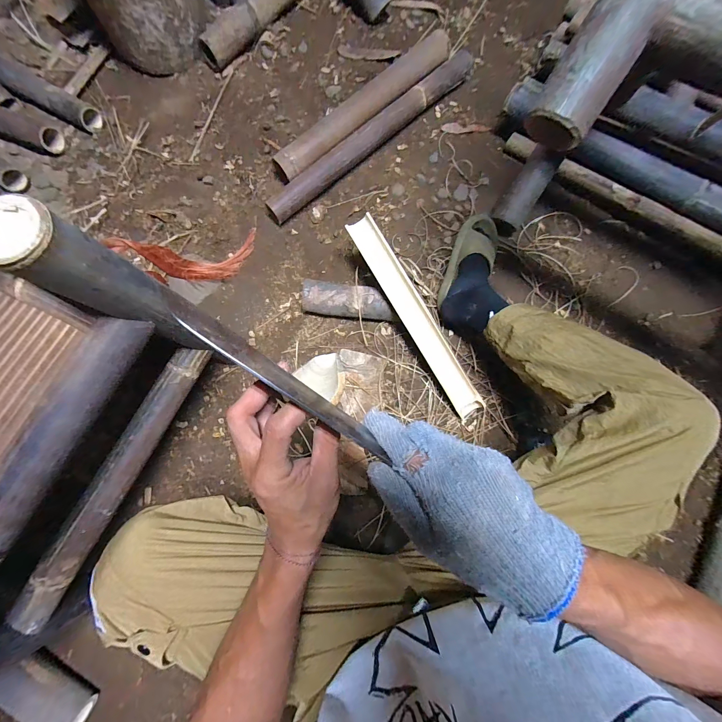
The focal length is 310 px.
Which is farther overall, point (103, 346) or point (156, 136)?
point (156, 136)

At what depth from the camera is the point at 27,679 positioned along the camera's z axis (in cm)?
56.3

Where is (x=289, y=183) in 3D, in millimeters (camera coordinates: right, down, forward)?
(-184, -458, 798)

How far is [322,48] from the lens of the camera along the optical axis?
0.890m

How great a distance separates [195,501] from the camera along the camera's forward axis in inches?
15.26

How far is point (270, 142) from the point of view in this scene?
2.827 feet

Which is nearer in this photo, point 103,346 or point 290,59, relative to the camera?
point 103,346

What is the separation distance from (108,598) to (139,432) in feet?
0.956

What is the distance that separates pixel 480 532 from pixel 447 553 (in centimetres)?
2.6

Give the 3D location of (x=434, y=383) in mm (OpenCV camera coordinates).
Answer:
(165, 50, 702)

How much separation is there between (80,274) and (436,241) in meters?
0.706

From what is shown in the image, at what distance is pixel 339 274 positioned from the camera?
30.58 inches

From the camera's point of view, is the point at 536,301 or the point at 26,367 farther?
the point at 536,301

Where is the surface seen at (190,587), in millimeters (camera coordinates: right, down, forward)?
(-178, 235, 325)

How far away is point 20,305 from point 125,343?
0.543 feet

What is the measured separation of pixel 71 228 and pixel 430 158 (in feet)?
2.698

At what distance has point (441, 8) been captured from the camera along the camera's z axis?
915mm

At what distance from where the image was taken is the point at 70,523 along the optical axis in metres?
0.521

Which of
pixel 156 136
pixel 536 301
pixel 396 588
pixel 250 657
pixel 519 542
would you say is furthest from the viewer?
pixel 156 136

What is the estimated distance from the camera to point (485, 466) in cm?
21.9

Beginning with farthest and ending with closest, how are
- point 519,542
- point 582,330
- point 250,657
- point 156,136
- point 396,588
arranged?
point 156,136, point 582,330, point 396,588, point 250,657, point 519,542

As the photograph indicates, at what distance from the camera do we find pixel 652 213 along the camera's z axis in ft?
2.501

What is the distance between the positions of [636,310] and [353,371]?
714 millimetres
